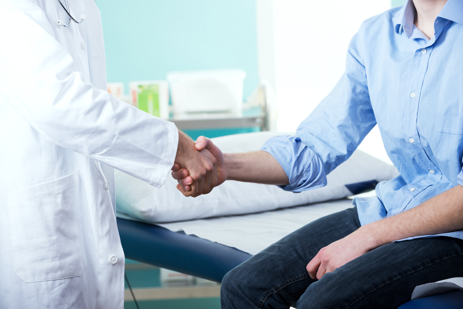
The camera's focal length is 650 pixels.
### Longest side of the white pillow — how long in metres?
0.7 m

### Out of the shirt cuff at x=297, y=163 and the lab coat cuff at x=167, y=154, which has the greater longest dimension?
the shirt cuff

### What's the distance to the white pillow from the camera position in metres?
1.6 m

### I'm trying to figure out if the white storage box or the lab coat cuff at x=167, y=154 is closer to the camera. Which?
the lab coat cuff

